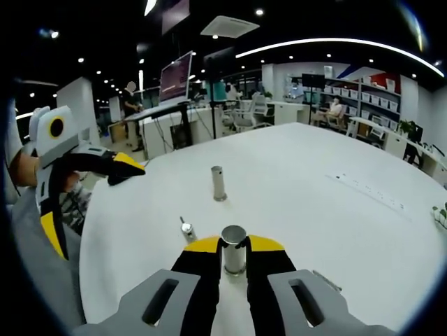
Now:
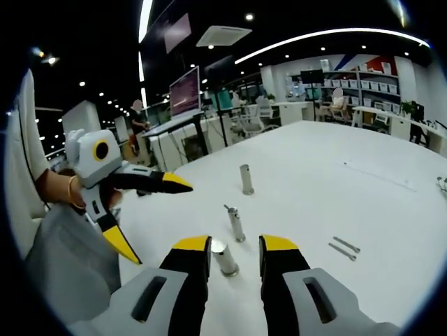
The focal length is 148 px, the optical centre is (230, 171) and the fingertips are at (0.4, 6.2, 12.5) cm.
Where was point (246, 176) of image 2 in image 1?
[218, 180]
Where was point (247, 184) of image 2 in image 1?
[219, 189]
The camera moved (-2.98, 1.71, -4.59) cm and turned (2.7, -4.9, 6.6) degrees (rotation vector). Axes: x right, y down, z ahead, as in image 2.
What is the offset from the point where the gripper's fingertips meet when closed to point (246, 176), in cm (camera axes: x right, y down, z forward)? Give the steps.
In image 1: (218, 180)
Lens distortion: small
Corrected for the turn = (218, 180) rotated by (-2.7, 4.9, -6.6) degrees = (232, 188)
Parallax in x = 232 - 246 = -14 px
Pixels from centre = 232 - 230 = 2 px
Depth = (focal length * move right - pixels from centre * move ahead) / parallax = (148 * (-2.98) - 2 * (-4.59)) / (-14) = (-441.04 - (-9.18)) / (-14) = -431.86 / (-14) = 30.8 cm
Right of the camera ≈ 3.4 cm
Down from the camera ≈ 1.2 cm
From the fingertips = (right, down, depth) - fingertips = (3.4, 1.2, 30.8) - (0.4, 6.2, 12.5) = (3.0, -5.0, 18.3) cm
Between the fingers? no
